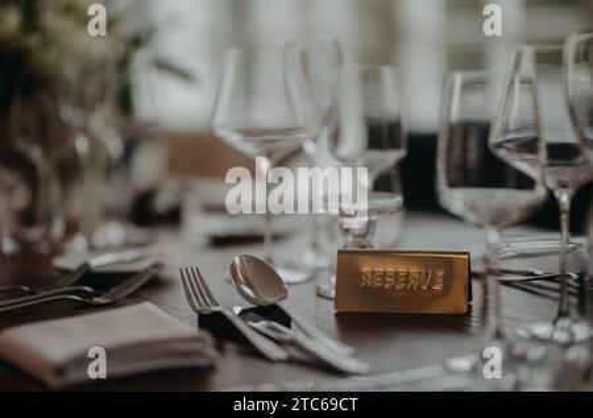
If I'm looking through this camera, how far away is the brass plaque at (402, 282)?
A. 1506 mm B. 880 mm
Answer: B
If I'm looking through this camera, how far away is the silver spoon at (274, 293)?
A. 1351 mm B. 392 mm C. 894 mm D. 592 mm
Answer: C
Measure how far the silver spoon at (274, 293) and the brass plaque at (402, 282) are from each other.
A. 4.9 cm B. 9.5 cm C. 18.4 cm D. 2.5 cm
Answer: B
